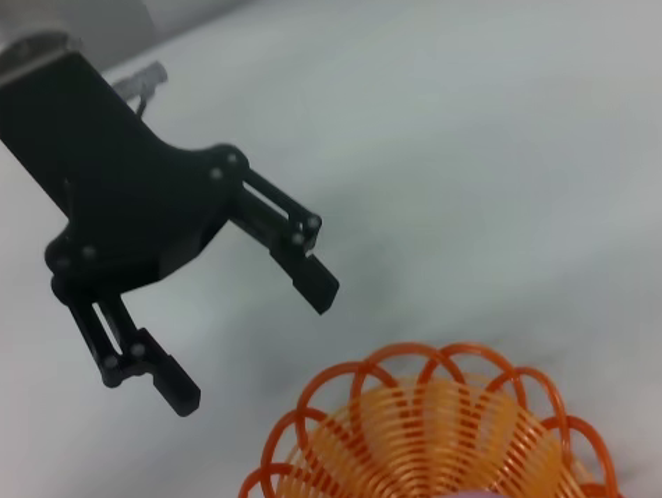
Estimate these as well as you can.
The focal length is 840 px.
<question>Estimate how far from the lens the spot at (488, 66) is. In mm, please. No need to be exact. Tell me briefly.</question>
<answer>Estimated at 522 millimetres.</answer>
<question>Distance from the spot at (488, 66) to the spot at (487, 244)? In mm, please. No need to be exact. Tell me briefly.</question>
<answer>They're about 162 millimetres apart.</answer>
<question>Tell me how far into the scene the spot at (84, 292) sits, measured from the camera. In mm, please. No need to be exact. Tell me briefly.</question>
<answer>Estimated at 310 millimetres.</answer>
